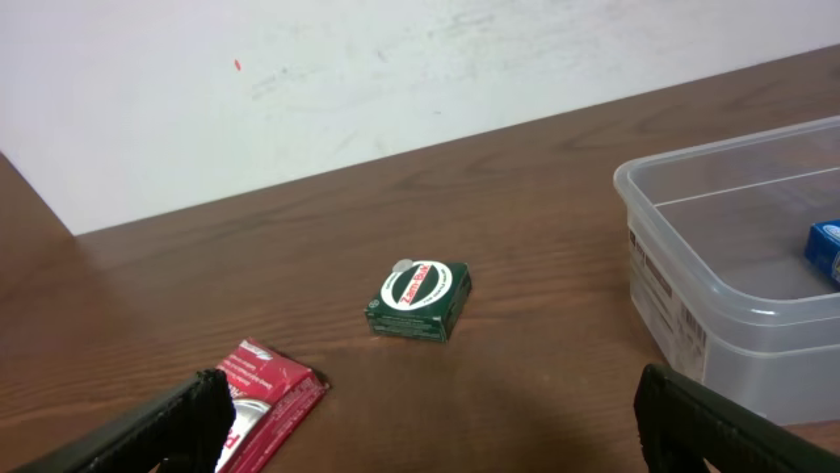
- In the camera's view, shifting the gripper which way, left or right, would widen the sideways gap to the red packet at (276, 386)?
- Right
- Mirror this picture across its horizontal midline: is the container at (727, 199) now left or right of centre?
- Right
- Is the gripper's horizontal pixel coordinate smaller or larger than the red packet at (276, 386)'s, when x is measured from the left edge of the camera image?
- Larger
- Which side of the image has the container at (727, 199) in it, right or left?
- Right
